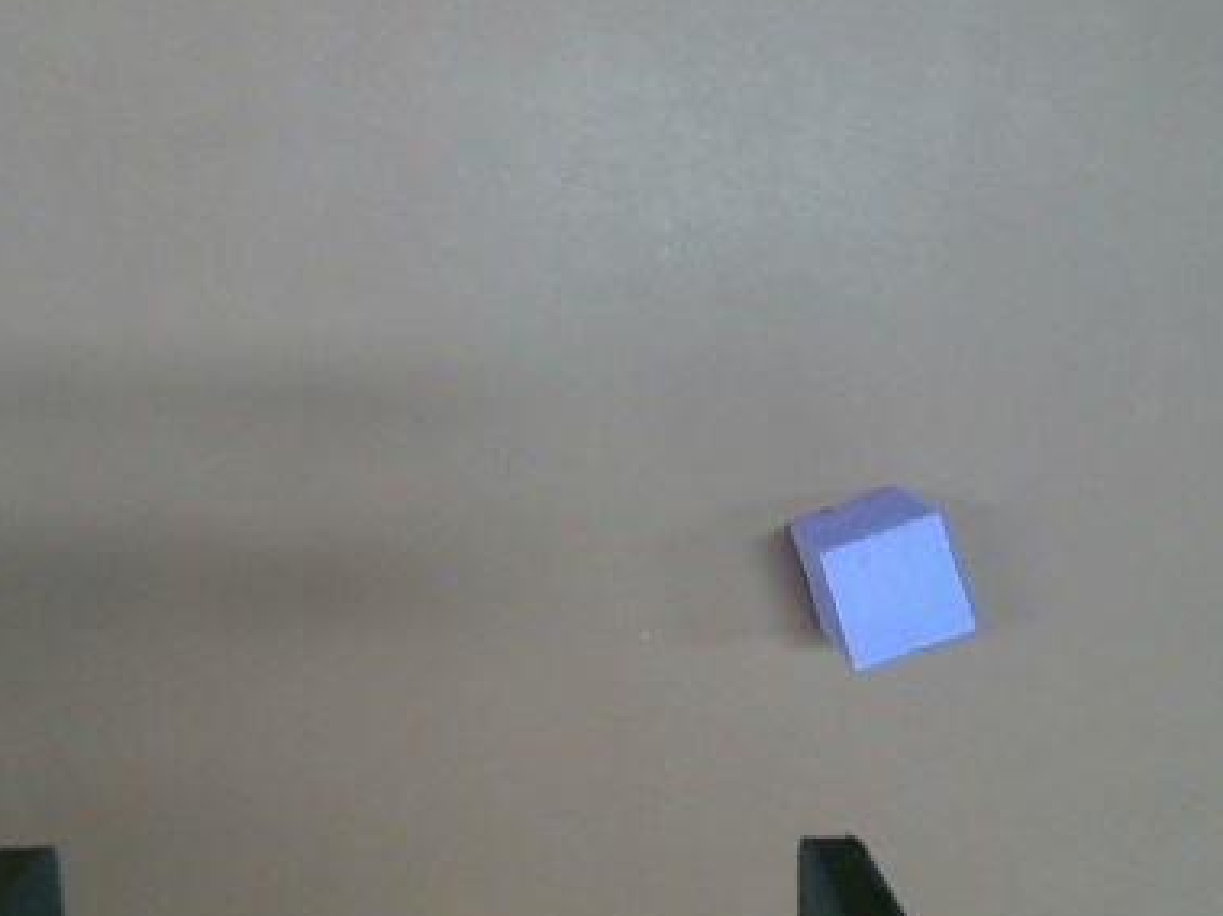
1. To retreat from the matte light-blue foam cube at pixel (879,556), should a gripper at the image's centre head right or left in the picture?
left
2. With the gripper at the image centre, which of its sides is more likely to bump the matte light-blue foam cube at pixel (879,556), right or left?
right
